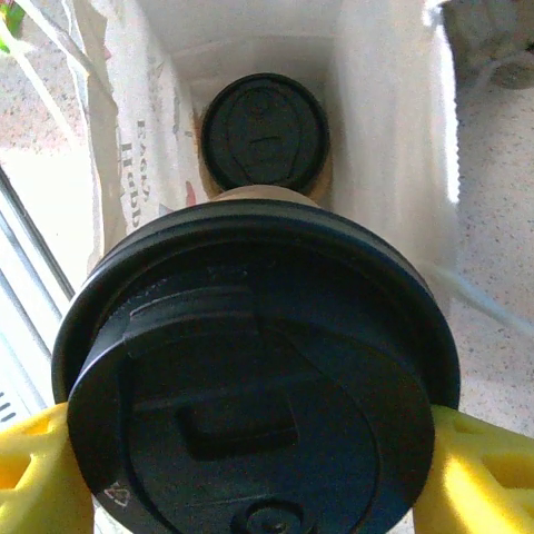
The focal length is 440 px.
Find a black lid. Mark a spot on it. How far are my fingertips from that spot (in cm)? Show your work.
Where the fingertips would meet: pixel (255, 433), depth ≈ 9.3 cm
Black lid: pixel (265, 128), depth ≈ 28.8 cm
Forward = object depth − fingertip depth = 28.8 − 9.3 = 19.5 cm
Right of the fingertips ≈ 1.0 cm
Down from the fingertips ≈ -12.9 cm
Distance = √(forward² + right² + down²) = √(19.5² + 1.0² + (-12.9)²) = 23.4 cm
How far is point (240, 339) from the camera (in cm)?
7.0
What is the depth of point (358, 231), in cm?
8.2
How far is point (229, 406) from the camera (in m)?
0.076
